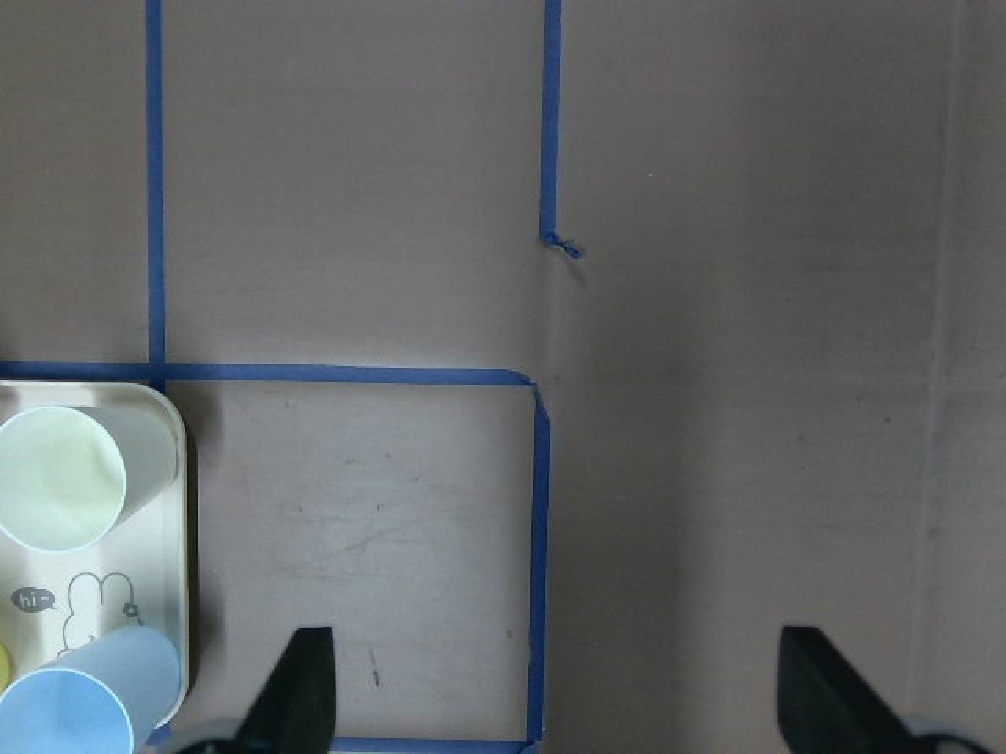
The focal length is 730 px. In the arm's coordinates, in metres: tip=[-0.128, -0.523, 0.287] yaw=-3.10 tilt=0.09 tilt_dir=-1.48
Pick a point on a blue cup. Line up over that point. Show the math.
Blue cup: at (79, 724)
Where the gripper would land: (533, 460)
Gap right in the image: about -0.274 m
Gap up in the image: about -0.150 m
Image right, in the arm's axes = (cos(yaw), sin(yaw)) = (cos(-3.10), sin(-3.10)) = (-0.999, -0.042)
Image up, in the arm's axes = (-sin(yaw), cos(yaw)) = (0.042, -0.999)
Move = gap right * image right + gap up * image up = -0.274 * (-0.999, -0.042) + (-0.150) * (0.042, -0.999) = (0.267, 0.161) m
Target = tip + move = (-0.128, -0.523) + (0.267, 0.161) = (0.139, -0.362) m
Length of the move = sqrt(0.267^2 + 0.161^2) = 0.312 m
Lined up already (within 0.02 m)? 0.312 >= 0.02, so no
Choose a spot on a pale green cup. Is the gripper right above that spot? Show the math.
Pale green cup: at (63, 479)
Where the gripper would land: (533, 460)
Gap right in the image: about -0.291 m
Gap up in the image: about -0.006 m
Image right, in the arm's axes = (cos(yaw), sin(yaw)) = (cos(-3.10), sin(-3.10)) = (-0.999, -0.042)
Image up, in the arm's axes = (-sin(yaw), cos(yaw)) = (0.042, -0.999)
Move = gap right * image right + gap up * image up = -0.291 * (-0.999, -0.042) + (-0.006) * (0.042, -0.999) = (0.290, 0.018) m
Target = tip + move = (-0.128, -0.523) + (0.290, 0.018) = (0.162, -0.505) m
Length of the move = sqrt(0.290^2 + 0.018^2) = 0.291 m
Lined up (within 0.02 m)? 0.291 >= 0.02, so no
